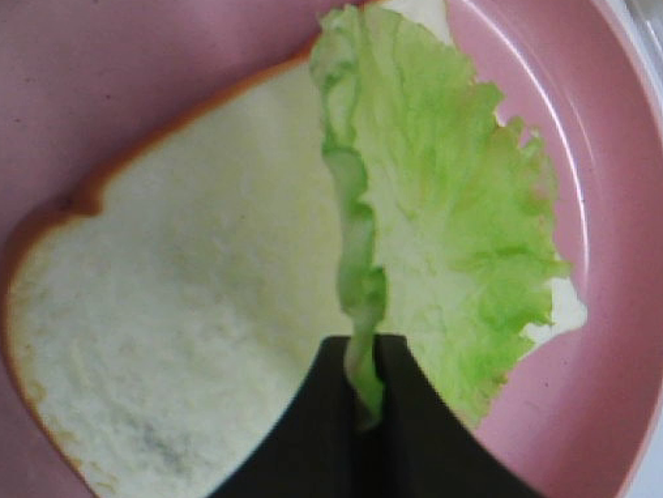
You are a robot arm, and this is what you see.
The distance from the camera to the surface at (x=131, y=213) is 13.8 cm.
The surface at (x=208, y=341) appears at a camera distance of 14.7 cm.
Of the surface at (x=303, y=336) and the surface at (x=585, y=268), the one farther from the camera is the surface at (x=585, y=268).
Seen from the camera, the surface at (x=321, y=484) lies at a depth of 7.4 cm.
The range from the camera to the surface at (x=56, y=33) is 14.3 cm.
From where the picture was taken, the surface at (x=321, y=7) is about 16.6 cm away.
